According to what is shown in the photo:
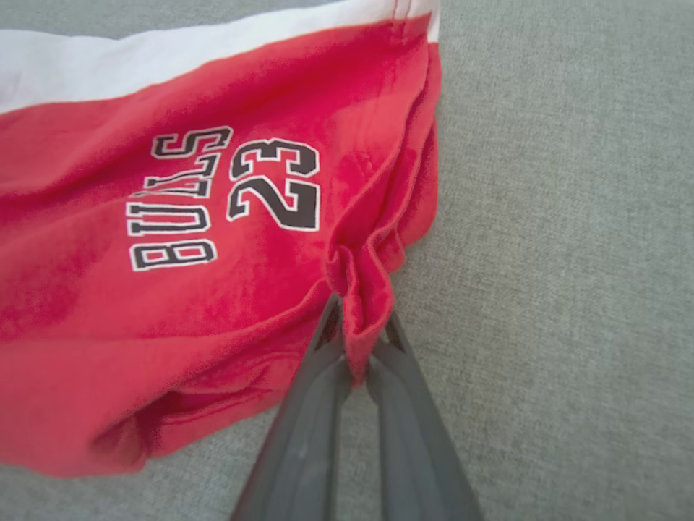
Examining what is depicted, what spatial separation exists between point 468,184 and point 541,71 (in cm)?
6.5

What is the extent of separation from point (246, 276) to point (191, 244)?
2.0 cm

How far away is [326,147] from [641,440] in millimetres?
119

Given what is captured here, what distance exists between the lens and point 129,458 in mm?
94

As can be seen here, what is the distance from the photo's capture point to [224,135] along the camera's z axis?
4.64 inches

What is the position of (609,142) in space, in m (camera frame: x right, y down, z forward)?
(0.092, -0.041, 0.117)

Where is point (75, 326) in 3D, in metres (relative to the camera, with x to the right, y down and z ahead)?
(-0.077, 0.019, 0.103)

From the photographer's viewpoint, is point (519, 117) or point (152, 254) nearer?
point (152, 254)

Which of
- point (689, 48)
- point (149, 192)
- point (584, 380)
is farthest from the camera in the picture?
point (689, 48)

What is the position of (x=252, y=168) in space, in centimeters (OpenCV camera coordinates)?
(-2.9, -2.8, 11.0)

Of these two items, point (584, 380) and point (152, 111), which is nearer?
point (584, 380)

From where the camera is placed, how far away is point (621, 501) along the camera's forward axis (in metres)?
0.079

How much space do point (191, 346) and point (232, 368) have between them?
1.2 cm

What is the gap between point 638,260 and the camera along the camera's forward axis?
9.9cm

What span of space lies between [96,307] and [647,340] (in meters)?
0.153

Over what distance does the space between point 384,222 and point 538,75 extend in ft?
0.321

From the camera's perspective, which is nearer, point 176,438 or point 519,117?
point 176,438

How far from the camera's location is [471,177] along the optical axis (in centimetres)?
11.7

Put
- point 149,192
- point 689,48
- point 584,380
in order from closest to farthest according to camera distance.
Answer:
1. point 584,380
2. point 149,192
3. point 689,48

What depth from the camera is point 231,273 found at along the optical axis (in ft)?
0.317

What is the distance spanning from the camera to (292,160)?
0.365ft

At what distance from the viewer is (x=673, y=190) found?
106 mm

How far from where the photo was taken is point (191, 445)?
98 millimetres
